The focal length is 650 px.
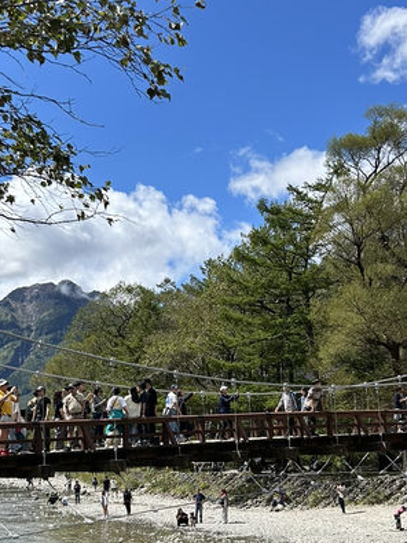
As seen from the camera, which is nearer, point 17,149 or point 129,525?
point 17,149

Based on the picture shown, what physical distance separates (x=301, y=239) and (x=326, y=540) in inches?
703

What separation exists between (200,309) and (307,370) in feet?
36.5

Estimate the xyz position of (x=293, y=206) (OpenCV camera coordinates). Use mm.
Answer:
(5056, -3545, 37952)

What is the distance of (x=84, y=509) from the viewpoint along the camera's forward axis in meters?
38.1

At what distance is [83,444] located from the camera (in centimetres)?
1568

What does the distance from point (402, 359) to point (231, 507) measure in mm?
11802

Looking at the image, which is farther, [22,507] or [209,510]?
[22,507]

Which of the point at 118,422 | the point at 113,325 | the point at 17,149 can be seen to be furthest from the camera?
the point at 113,325

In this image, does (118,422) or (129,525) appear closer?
(118,422)

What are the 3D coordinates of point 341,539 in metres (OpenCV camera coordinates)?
(5.25, 10.21, 24.16)

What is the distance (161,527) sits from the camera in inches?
1159

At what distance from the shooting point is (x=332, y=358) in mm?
31192

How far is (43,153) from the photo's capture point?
6.52 metres

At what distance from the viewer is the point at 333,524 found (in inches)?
1059

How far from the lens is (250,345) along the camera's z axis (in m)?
36.1

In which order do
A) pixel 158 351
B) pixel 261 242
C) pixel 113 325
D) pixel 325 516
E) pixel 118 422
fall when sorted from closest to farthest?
pixel 118 422 < pixel 325 516 < pixel 261 242 < pixel 158 351 < pixel 113 325

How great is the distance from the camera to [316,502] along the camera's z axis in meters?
32.2

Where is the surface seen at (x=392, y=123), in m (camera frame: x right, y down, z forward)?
(9.26, -7.18, 33.69)

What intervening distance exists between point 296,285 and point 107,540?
17244mm

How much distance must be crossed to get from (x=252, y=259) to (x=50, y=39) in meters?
31.9

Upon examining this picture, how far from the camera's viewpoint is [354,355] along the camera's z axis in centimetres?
3104

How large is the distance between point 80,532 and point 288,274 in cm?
1767
